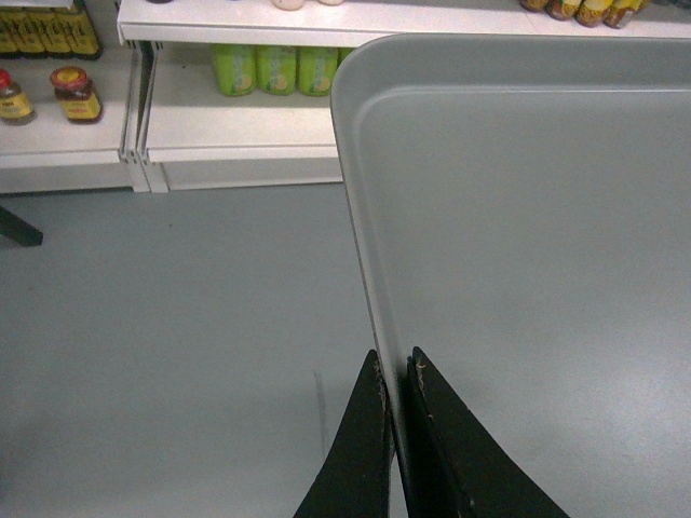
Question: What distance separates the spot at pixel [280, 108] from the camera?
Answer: 112.8 cm

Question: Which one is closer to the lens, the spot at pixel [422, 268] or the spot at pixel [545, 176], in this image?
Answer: the spot at pixel [422, 268]

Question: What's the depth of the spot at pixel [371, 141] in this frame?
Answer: 14.0 cm

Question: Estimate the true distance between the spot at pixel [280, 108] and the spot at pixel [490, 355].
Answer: 113.2 cm

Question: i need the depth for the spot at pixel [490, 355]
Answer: 10.5 cm

